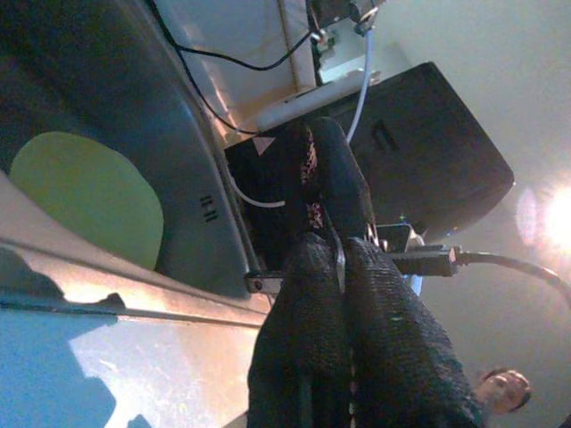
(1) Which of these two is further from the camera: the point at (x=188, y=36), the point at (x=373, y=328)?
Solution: Probably the point at (x=188, y=36).
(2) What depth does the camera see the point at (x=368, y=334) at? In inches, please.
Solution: Roughly 2.5 inches.
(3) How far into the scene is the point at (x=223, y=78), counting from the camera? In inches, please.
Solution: 26.2 inches from the camera.
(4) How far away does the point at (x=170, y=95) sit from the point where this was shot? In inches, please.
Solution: Looks like 19.6 inches.
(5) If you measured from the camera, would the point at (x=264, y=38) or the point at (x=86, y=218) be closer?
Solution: Going with the point at (x=86, y=218).
